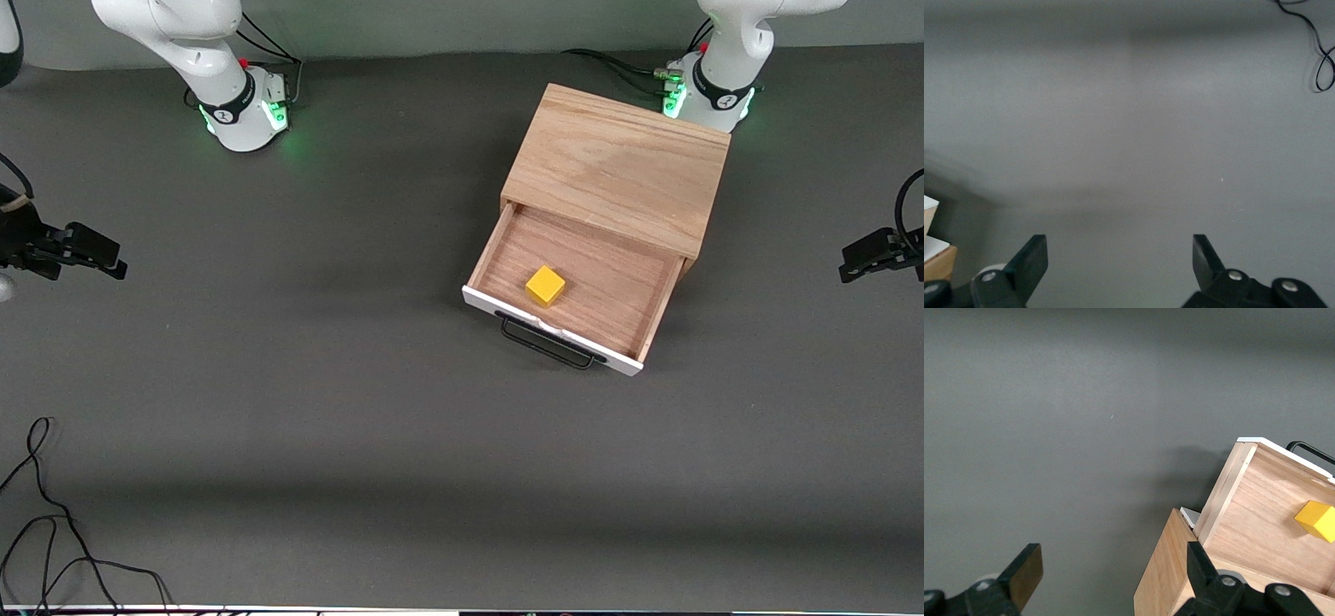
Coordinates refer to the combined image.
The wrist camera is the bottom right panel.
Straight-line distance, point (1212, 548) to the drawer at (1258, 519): 0.105 meters.
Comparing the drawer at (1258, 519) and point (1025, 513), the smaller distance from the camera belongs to the drawer at (1258, 519).
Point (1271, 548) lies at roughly 0.490 meters from the camera.
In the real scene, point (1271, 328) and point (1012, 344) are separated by 0.548 meters, point to point.
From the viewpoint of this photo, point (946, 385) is 0.526 meters away.
